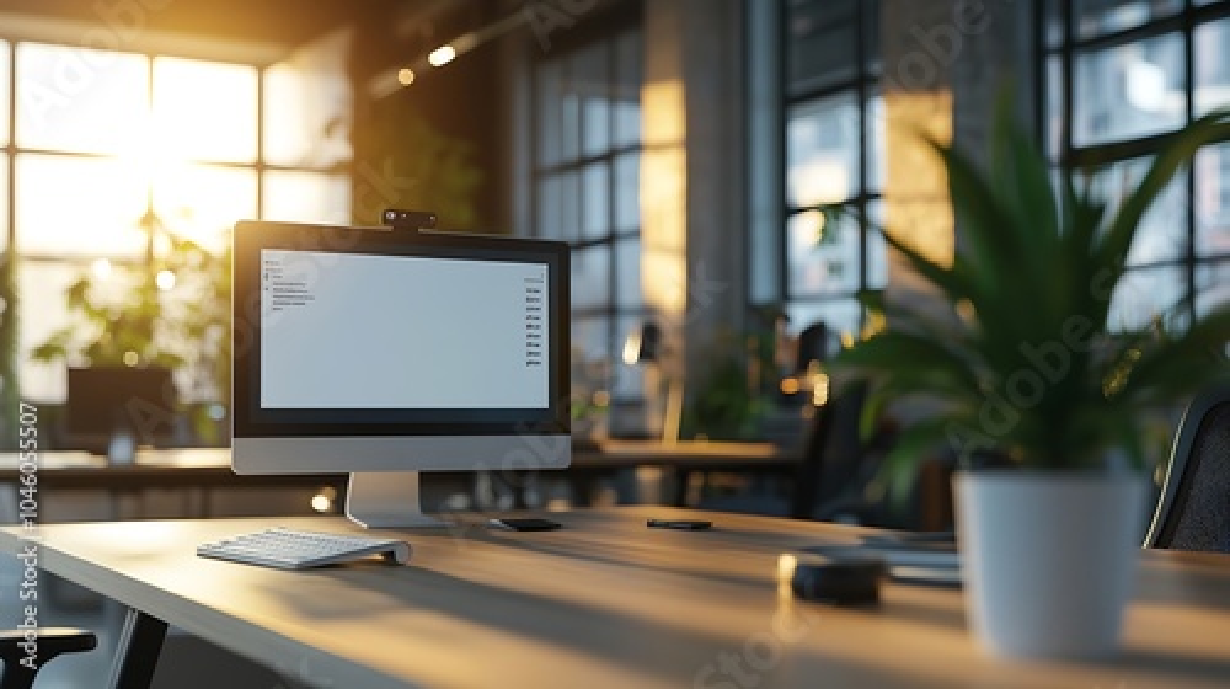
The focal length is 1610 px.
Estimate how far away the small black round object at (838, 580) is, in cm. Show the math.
Endpoints: (790, 579), (882, 582)
True span ≈ 8.9 cm
Span in the image = √((882 − 790)² + (582 − 579)²) = 92 px
Distance from the camera = focal length × true span / span in the image = 1610 × 8.9 / 92 = 155.8 cm
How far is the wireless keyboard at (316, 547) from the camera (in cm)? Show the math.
Endpoints: (204, 544), (405, 563)
True span ≈ 25.5 cm
Span in the image = √((405 − 204)² + (563 − 544)²) = 202 px
Distance from the camera = focal length × true span / span in the image = 1610 × 25.5 / 202 = 203.2 cm
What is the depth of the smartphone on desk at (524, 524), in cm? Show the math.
Endpoints: (489, 524), (561, 524)
True span ≈ 12.0 cm
Span in the image = 561 − 489 = 72 px
Distance from the camera = focal length × true span / span in the image = 1610 × 12.0 / 72 = 268.3 cm
